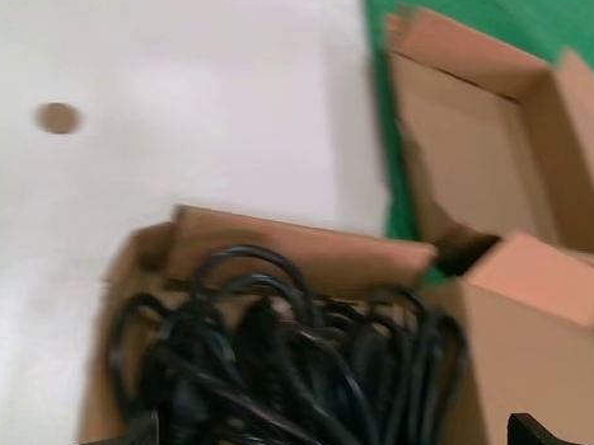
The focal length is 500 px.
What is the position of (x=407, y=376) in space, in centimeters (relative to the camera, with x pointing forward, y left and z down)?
(28.6, -6.3, 8.9)

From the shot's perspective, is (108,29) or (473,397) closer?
(473,397)

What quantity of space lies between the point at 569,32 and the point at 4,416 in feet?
2.70

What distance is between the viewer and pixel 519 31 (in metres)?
0.66

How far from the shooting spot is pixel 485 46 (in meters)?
0.51

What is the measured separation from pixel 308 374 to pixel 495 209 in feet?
0.94

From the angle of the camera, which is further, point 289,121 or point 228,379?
point 289,121

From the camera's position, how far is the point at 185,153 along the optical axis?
0.36m

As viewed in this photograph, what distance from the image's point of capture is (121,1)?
15.94 inches

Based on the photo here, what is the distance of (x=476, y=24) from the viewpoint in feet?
2.03

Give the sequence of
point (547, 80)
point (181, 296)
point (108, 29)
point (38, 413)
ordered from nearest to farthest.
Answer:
point (38, 413), point (181, 296), point (108, 29), point (547, 80)

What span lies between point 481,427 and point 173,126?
0.941ft

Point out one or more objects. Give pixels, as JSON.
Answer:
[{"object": "cables", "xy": [294, 379]}]

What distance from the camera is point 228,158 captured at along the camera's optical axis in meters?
0.37

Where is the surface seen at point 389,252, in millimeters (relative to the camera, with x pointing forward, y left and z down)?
(325, -60, 19)

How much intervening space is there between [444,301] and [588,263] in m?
0.14

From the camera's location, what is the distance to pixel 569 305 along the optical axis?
1.337 feet

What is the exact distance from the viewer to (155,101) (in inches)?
14.57
